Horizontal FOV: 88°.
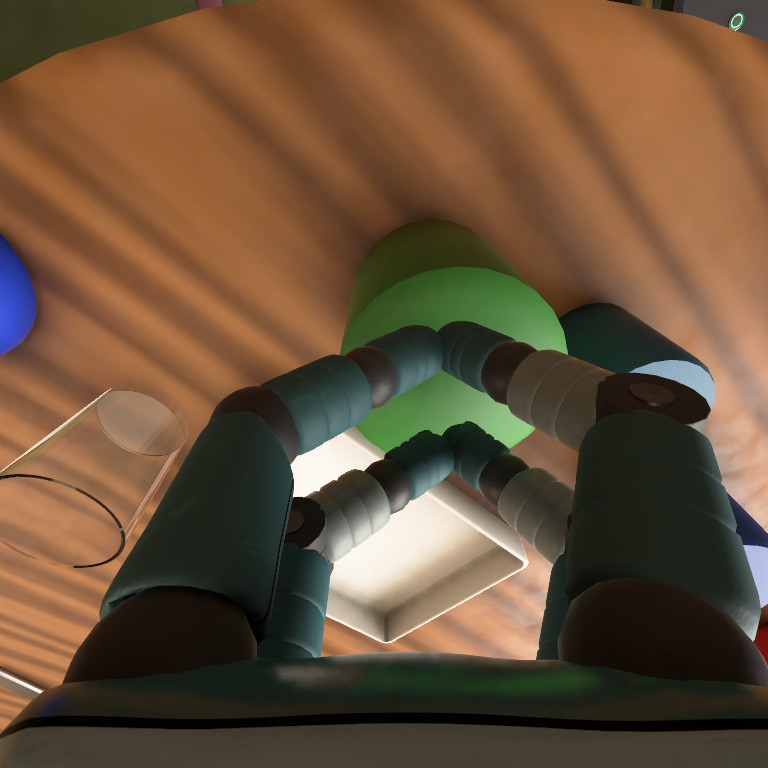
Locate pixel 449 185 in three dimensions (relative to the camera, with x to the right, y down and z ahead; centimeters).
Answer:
(3.3, -10.1, 20.0)

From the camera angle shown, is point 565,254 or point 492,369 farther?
point 565,254

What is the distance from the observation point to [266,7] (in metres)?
0.172

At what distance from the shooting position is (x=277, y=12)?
0.172 metres

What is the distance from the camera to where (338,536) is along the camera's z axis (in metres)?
0.099

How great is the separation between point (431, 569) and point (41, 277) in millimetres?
356

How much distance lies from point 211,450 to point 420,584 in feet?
1.175

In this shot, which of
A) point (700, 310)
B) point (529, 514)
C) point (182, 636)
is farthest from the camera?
point (700, 310)

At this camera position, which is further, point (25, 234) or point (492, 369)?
point (25, 234)

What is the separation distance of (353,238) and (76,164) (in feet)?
0.461

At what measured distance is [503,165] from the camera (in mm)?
196

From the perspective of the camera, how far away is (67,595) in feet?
1.270

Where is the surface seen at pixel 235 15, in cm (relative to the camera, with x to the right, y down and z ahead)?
(-6.5, -16.1, 17.3)

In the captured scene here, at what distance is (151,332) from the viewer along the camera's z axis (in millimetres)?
243

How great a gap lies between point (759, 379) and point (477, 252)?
0.242 meters

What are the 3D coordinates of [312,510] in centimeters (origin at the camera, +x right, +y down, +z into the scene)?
(-1.8, 3.2, 10.1)

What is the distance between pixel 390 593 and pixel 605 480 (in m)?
0.370

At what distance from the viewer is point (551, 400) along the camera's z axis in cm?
8.1

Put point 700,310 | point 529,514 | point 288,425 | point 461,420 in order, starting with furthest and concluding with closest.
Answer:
point 700,310 → point 461,420 → point 529,514 → point 288,425

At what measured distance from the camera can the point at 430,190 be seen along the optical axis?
0.661 ft

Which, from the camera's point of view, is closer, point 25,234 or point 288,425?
point 288,425

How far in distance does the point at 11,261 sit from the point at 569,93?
295 millimetres

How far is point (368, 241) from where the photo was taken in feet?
0.704
